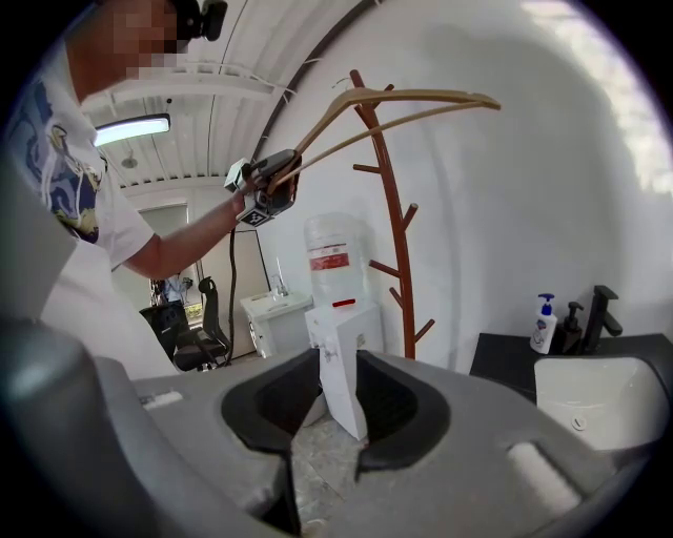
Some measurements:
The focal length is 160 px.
> Depth difference? the spot at pixel column 248, row 274 vs. the spot at pixel column 425, row 205.
[A] 1.17 metres
[B] 1.66 metres
[B]
> Work out how far the spot at pixel column 200, row 209 is from the camera's viewpoint.
[A] 2.11 metres
[B] 4.11 metres
[A]
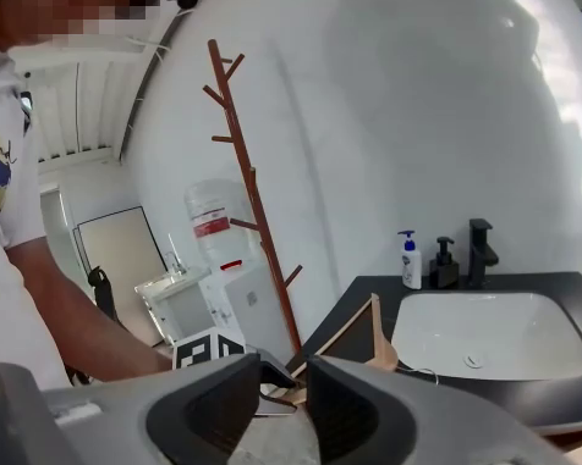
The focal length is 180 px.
> Depth difference? the spot at pixel column 163, row 204 vs. the spot at pixel column 397, row 367.
[A] 2.89 metres
[B] 1.37 metres
[C] 0.65 metres
[B]
> Work out how far the spot at pixel column 229, row 413 is from the camera's viewpoint.
[A] 0.06 metres
[B] 0.03 metres
[A]
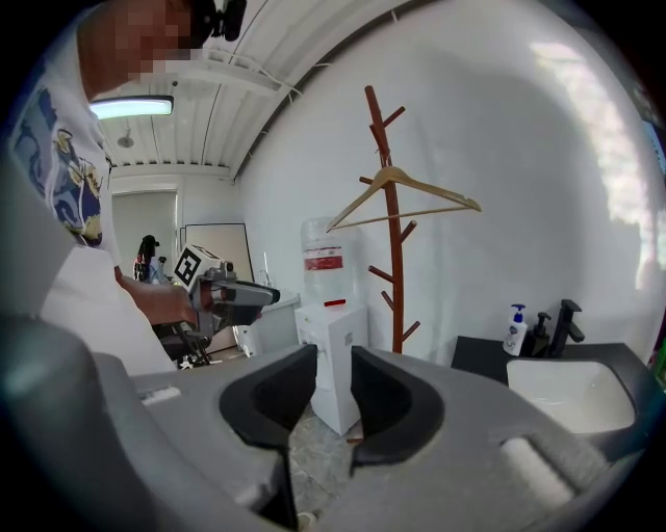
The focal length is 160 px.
> Depth difference? the spot at pixel column 223, row 354 vs. the spot at pixel column 442, row 170.
[A] 0.77 metres
[B] 1.12 metres
[B]
> Work out how far the spot at pixel column 414, row 167 is from the camera's viewpoint.
[A] 0.40 metres
[B] 0.57 metres
[B]
